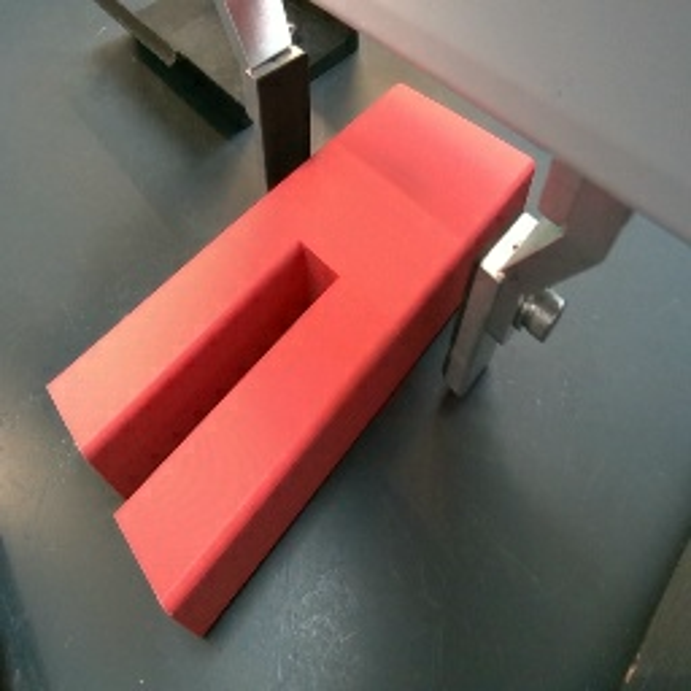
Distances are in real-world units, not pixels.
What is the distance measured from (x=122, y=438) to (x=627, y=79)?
0.12m

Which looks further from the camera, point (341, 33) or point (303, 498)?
point (341, 33)

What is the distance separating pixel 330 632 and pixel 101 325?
0.12 metres

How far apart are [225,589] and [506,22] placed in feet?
0.36

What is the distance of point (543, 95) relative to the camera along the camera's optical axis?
7.6 centimetres

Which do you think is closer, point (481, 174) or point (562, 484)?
point (562, 484)

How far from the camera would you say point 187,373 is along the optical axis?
0.12m

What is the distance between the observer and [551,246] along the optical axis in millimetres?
118

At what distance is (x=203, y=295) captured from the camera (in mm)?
126

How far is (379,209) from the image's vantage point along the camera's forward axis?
13.9cm

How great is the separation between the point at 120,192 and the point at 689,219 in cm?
20.1

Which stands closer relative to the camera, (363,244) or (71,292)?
(363,244)

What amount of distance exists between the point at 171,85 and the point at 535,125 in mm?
212

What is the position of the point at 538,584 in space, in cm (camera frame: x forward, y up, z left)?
(10.8, -4.6, -5.2)

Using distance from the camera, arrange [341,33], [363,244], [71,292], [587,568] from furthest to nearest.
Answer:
1. [341,33]
2. [71,292]
3. [363,244]
4. [587,568]

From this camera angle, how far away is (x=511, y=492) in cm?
11.9

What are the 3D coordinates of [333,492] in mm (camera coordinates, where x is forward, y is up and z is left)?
(122, -31, 1)

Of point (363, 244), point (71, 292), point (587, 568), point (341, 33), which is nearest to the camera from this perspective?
point (587, 568)

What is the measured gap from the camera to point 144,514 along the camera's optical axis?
97mm

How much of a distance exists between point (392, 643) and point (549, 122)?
0.307 ft

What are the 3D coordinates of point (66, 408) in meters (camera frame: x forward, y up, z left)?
(0.110, -0.012, 0.071)

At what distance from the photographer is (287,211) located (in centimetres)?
14.1

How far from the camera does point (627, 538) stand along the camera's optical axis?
11.2 cm
